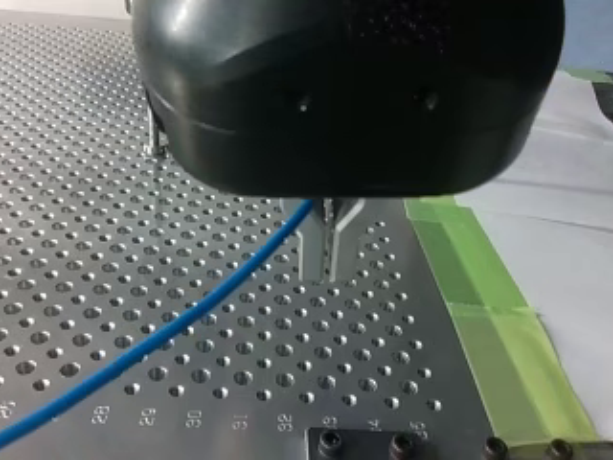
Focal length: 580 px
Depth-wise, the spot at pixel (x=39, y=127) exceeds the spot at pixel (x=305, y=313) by 157 millimeters.
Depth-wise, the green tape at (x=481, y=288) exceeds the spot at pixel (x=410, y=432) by 99 millimeters.
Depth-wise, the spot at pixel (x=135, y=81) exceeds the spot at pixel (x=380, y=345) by 287 millimeters.
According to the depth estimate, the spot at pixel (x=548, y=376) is 300 millimeters from the camera.
